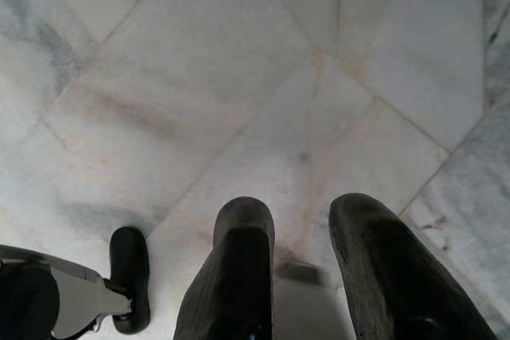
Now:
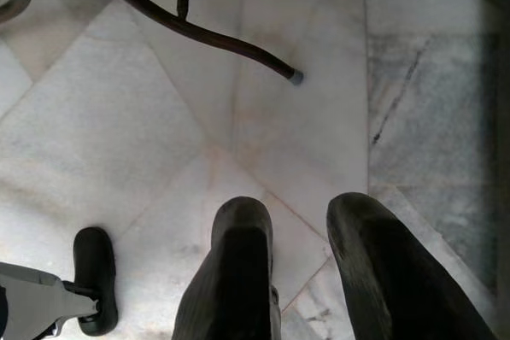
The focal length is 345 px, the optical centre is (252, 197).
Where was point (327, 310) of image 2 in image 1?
[443, 217]
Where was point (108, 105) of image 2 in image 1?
[211, 18]
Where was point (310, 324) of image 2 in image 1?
[425, 232]
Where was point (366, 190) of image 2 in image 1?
[481, 93]
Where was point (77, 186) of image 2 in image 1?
[181, 99]
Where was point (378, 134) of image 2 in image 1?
[495, 33]
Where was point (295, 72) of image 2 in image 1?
out of view
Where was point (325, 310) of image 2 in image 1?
[440, 217]
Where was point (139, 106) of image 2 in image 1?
[241, 17]
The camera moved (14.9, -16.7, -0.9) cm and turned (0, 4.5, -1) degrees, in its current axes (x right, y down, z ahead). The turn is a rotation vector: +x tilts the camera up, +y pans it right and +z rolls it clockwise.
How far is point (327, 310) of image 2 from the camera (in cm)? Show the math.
In image 1: (443, 217)
Lens distortion: small
Corrected for the turn = (443, 217) rotated by (0, -4.5, 1) degrees = (409, 219)
Parallax in y = 219 - 310 = -91 px
Pixels from centre = 219 - 197 = 22 px
Depth = (focal length * move down - pixels from centre * move ahead) / parallax = (345 * (-16.7) - 22 * (-0.9)) / (-91) = (-5761.5 - (-19.8)) / (-91) = -5741.7 / (-91) = 63.1 cm
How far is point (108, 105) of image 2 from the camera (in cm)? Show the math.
In image 1: (211, 18)
Lens distortion: small
Corrected for the turn = (211, 18) rotated by (0, -4.5, 1) degrees = (186, 15)
Parallax in y = 15 - 105 = -90 px
Pixels from centre = 15 - 197 = -182 px
Depth = (focal length * move down - pixels from centre * move ahead) / parallax = (345 * (-16.7) - (-182) * (-0.9)) / (-90) = (-5761.5 - 163.8) / (-90) = -5925.3 / (-90) = 65.8 cm
